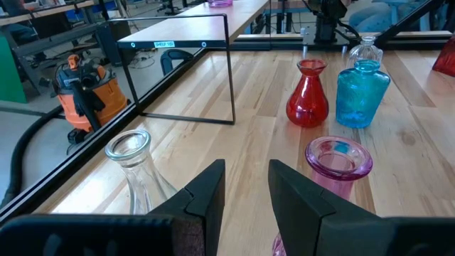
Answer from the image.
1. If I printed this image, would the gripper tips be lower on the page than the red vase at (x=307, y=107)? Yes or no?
Yes.
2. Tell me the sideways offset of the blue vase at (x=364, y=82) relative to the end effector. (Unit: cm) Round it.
Right by 19 centimetres.
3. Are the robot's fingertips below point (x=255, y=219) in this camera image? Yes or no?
No.
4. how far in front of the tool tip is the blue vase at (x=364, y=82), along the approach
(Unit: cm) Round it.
~24 centimetres.
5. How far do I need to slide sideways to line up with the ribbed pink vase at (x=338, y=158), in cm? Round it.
Right by 5 centimetres.
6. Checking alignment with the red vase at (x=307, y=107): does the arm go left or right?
Right.
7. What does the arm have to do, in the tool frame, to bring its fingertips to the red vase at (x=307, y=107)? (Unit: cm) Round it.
Right by 11 centimetres, down by 4 centimetres, forward by 26 centimetres.
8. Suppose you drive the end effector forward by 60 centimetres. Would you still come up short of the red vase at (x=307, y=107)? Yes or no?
No.
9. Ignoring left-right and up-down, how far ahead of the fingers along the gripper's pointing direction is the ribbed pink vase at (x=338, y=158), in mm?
~20 millimetres.
